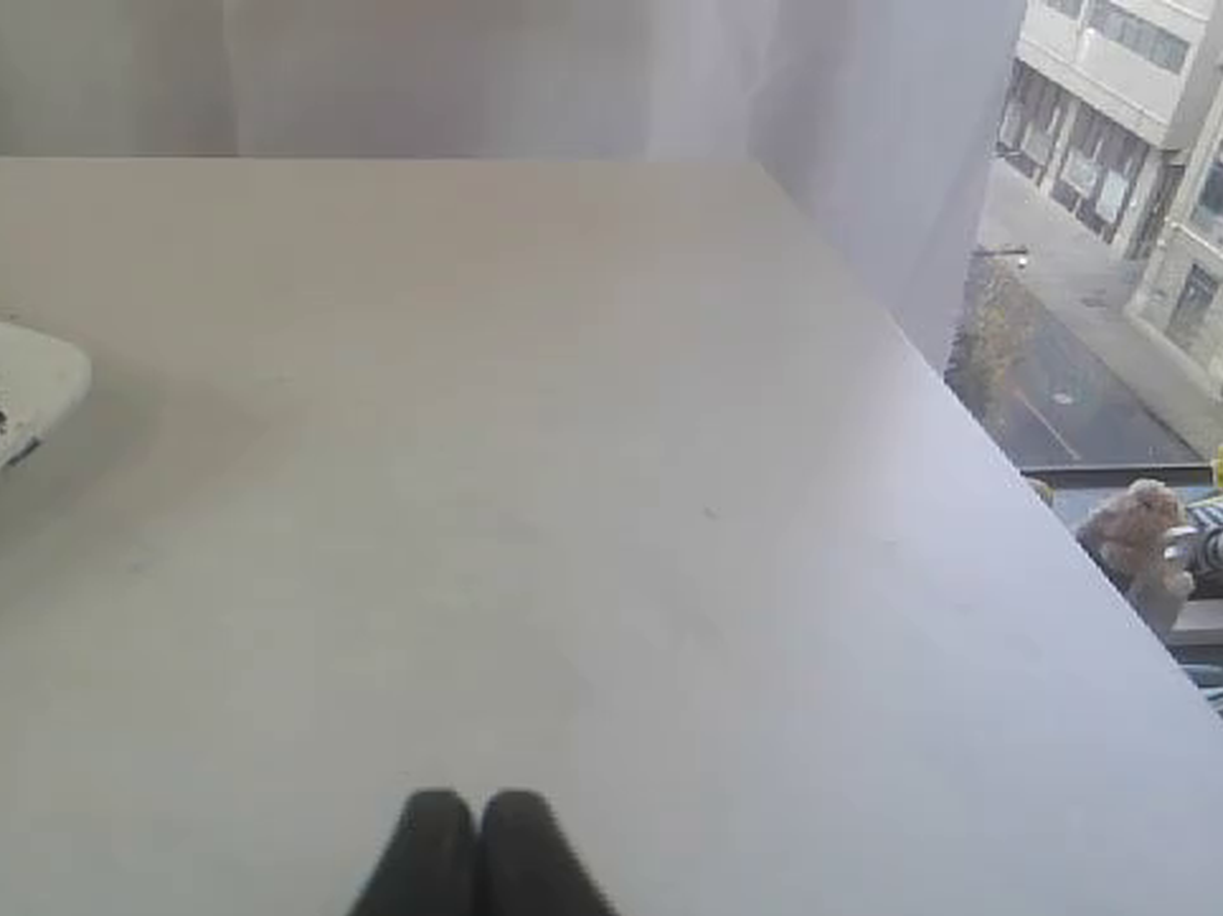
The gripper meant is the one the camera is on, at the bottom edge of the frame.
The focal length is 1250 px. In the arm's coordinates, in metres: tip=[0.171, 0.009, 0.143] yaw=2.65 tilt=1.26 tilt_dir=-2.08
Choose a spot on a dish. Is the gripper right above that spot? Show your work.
Dish: at (29, 392)
Where the gripper would land: below the image
Gap right in the image ~ -0.140 m
Gap up in the image ~ 0.312 m
Image right, in the arm's axes = (cos(yaw), sin(yaw)) = (cos(2.65), sin(2.65)) = (-0.882, 0.472)
Image up, in the arm's axes = (-sin(yaw), cos(yaw)) = (-0.472, -0.882)
Move = gap right * image right + gap up * image up = -0.140 * (-0.882, 0.472) + 0.312 * (-0.472, -0.882) = (-0.024, -0.341) m
Target = tip + move = (0.171, 0.009) + (-0.024, -0.341) = (0.147, -0.332) m
Length of the move = sqrt((-0.024)**2 + (-0.341)**2) = 0.342 m
Lined up (within 0.02 m)? 0.342 >= 0.02, so no
